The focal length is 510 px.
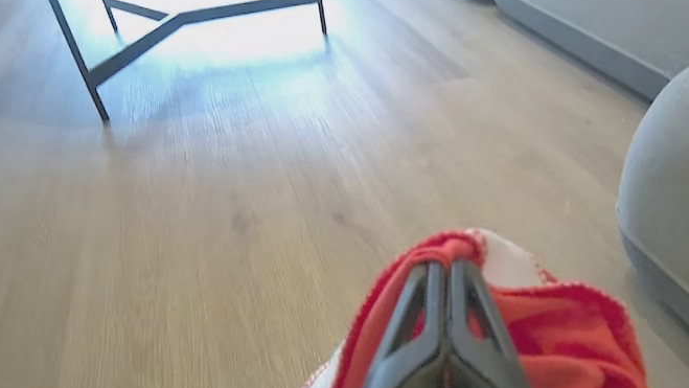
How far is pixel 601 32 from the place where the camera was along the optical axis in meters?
1.141

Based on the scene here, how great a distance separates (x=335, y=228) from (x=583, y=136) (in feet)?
1.886

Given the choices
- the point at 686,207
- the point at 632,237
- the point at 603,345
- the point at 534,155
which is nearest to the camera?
the point at 603,345

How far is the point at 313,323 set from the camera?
75.0cm

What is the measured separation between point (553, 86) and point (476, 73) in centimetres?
21.3

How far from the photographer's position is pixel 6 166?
1.230m

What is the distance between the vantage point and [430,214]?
0.903 meters

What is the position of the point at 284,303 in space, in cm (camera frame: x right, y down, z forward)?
(-8.7, 16.4, 79.3)

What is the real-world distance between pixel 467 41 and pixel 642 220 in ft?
3.525

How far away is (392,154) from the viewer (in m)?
1.074

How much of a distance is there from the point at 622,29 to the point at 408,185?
2.055 ft

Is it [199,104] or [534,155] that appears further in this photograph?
[199,104]

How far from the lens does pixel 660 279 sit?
58.4cm

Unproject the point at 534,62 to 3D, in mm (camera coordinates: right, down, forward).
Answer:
(522, -371, 1358)

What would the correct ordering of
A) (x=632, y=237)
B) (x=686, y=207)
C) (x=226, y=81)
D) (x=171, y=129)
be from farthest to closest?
(x=226, y=81)
(x=171, y=129)
(x=632, y=237)
(x=686, y=207)

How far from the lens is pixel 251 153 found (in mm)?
1151

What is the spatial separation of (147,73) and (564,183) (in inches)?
46.30

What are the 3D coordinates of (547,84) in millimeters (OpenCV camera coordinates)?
(514, -286, 1248)

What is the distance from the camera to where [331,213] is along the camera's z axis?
94.6cm

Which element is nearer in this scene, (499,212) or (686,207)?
(686,207)

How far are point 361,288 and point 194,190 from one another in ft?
1.441

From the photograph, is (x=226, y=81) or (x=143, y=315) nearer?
(x=143, y=315)

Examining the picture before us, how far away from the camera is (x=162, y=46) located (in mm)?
1716
